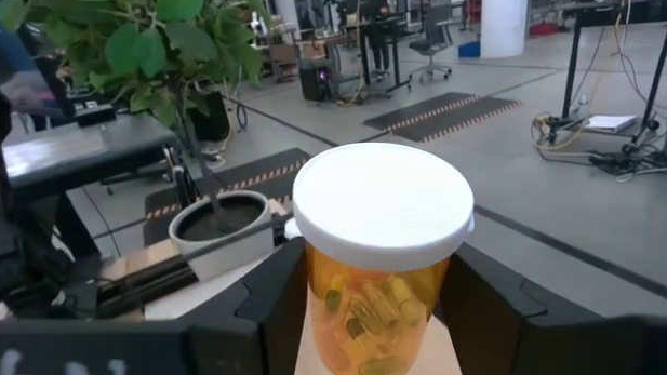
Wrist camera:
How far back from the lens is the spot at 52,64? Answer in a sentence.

That's 23.2 inches.

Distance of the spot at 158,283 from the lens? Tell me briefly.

22.1 inches, roughly.

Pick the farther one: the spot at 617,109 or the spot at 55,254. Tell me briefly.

The spot at 617,109.

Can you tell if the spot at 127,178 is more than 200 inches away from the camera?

nope

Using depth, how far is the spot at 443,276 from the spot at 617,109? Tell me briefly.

roughly 104.1 inches

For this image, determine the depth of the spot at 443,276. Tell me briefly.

Somewhere near 3.4 inches.

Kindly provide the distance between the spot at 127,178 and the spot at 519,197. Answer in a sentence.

It comes to 113.1 inches.

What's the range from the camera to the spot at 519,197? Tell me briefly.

Roughly 66.6 inches from the viewpoint.

